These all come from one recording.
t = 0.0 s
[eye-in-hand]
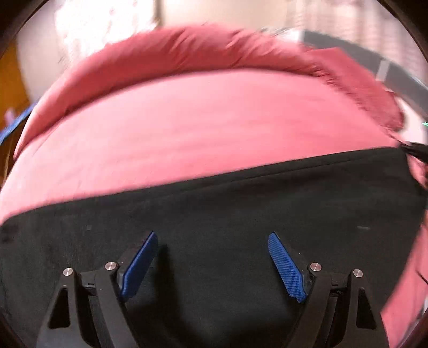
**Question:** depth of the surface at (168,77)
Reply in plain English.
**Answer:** It's 19.5 inches away.

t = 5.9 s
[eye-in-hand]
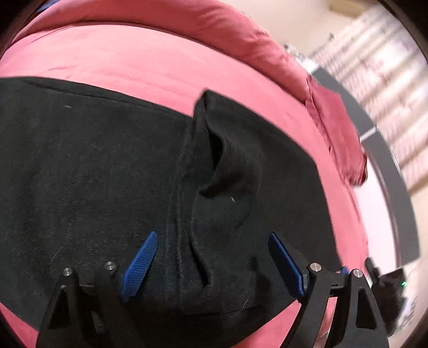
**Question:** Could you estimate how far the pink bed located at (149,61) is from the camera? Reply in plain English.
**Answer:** The pink bed located at (149,61) sits about 9.2 inches away.

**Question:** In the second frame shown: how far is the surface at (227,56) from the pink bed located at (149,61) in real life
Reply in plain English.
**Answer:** Around 17.3 inches, point to point.

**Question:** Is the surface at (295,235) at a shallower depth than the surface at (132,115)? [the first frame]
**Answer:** yes

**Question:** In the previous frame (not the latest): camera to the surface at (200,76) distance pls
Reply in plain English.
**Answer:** Its depth is about 18.8 inches.

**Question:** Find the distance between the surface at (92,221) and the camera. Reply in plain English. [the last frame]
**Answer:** About 3.9 inches from the camera.

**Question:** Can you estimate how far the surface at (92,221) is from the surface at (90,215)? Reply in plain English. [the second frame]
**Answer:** They're about 0.2 inches apart.

